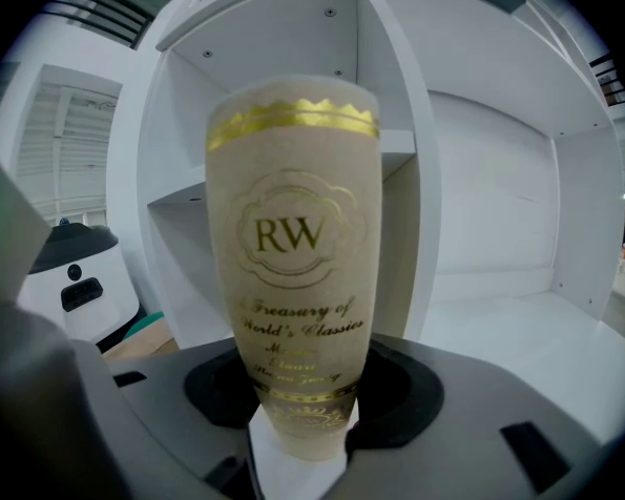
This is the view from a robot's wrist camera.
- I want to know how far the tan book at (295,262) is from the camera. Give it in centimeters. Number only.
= 4.3
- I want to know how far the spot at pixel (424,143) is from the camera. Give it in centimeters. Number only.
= 7.1
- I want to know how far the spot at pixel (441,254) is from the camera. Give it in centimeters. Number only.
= 29.1
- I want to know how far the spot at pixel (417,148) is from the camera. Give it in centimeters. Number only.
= 7.3
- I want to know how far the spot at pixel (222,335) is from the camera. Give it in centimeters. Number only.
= 23.7
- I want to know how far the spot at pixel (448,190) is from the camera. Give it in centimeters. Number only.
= 26.6
